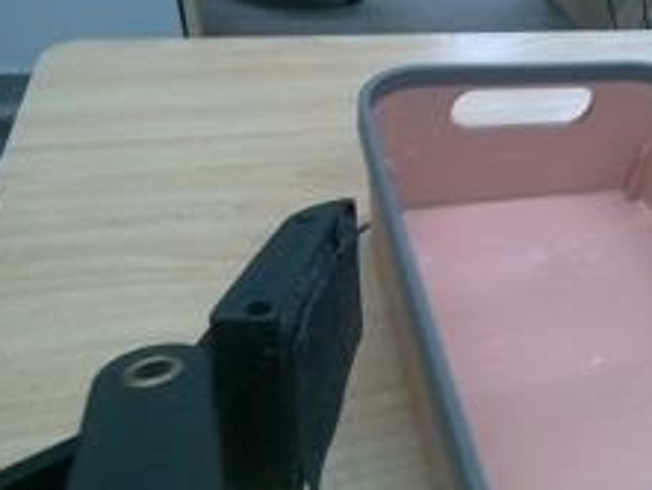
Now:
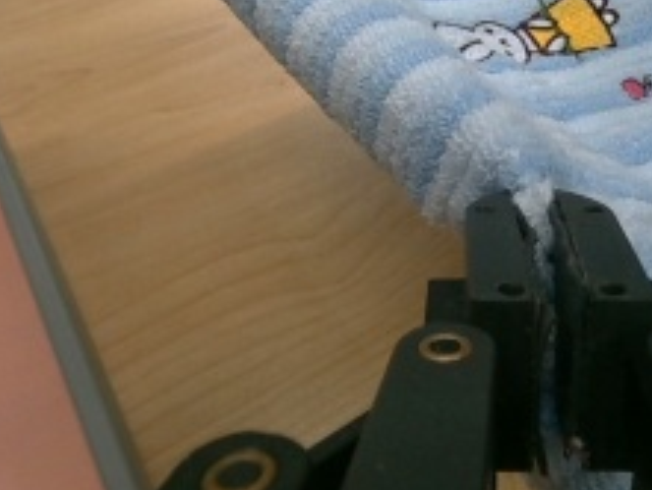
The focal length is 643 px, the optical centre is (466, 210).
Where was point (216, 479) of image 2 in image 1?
on the gripper
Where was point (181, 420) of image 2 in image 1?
out of view
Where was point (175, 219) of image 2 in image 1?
out of view
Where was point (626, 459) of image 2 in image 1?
on the gripper
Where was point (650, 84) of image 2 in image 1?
out of view
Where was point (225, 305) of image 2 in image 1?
out of view
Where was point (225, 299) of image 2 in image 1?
out of view
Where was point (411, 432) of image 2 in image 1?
on the gripper
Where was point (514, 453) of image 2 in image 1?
on the gripper
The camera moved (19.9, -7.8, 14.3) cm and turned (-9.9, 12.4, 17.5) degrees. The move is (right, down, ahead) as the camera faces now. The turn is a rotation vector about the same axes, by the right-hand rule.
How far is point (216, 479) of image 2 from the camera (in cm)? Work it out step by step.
Same point in image 1: it moves with the camera, so can't triangulate
Depth by eye ~ 5.6 cm
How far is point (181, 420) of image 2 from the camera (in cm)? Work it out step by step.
Same point in image 1: out of view, so can't triangulate
Depth by eye ~ 20.4 cm
